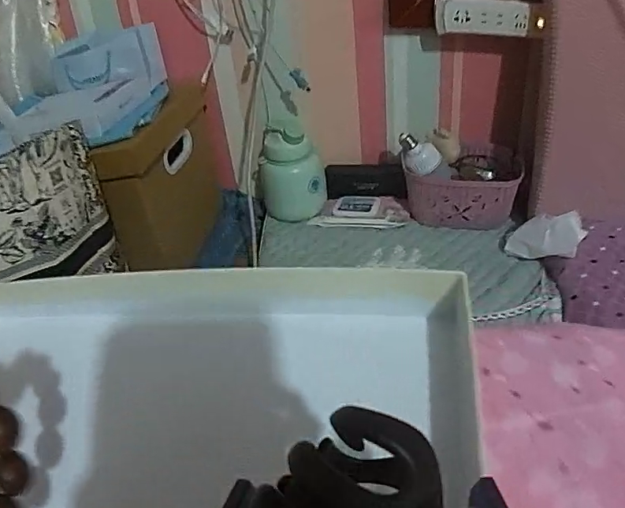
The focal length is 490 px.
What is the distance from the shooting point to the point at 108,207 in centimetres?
65.3

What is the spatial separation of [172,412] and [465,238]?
64.7 cm

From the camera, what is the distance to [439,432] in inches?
8.00

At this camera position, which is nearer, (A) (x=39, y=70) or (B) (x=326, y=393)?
(B) (x=326, y=393)

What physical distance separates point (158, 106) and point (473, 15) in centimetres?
48.8

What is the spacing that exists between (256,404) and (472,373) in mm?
106

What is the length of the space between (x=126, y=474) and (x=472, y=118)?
0.80 m

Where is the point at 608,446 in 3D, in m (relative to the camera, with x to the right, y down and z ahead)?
(0.137, 0.083, 0.181)

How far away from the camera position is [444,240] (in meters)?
0.79

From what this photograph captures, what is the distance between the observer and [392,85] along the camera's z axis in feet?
2.62

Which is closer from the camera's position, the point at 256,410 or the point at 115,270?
the point at 256,410

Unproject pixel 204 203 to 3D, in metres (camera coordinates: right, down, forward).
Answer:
(-0.194, -0.095, 0.867)

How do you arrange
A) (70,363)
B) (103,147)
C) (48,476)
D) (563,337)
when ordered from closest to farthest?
1. (48,476)
2. (563,337)
3. (70,363)
4. (103,147)

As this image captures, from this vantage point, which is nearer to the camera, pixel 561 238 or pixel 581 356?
pixel 581 356

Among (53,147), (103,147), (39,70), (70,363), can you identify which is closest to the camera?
(70,363)

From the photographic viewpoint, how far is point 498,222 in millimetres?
784

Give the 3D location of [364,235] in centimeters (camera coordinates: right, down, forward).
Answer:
(8.6, -3.2, 81.3)

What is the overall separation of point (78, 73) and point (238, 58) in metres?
0.27

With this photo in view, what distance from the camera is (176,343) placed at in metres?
0.27

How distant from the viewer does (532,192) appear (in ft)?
2.42

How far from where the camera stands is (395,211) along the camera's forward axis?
2.766 feet

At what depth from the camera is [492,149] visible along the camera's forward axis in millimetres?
829

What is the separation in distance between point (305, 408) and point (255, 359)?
41mm
